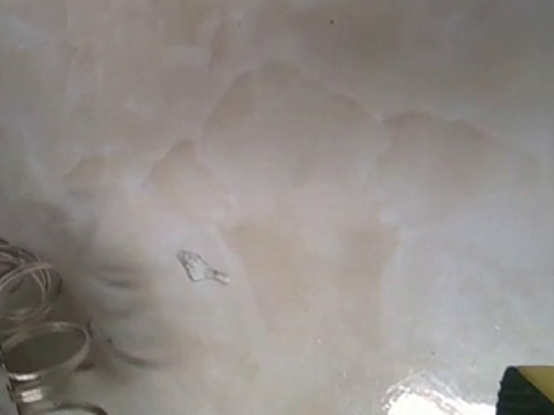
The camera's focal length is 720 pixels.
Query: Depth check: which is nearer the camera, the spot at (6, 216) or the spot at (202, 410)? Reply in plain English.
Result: Comparing how far the spot at (6, 216) and the spot at (202, 410) are from the camera, the nearer is the spot at (202, 410).
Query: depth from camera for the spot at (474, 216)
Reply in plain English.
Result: The spot at (474, 216) has a depth from the camera of 12.4 centimeters.
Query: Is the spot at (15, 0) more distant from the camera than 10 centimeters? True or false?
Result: true
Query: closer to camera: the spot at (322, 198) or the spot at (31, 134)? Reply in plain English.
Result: Between the spot at (31, 134) and the spot at (322, 198), the nearer to the camera turns out to be the spot at (322, 198).
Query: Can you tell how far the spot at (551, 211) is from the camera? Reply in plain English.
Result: From the lens, the spot at (551, 211) is about 11.6 centimeters away.
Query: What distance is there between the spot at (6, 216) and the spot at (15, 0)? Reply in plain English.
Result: The segment joining the spot at (6, 216) and the spot at (15, 0) has a length of 7.0 centimeters.
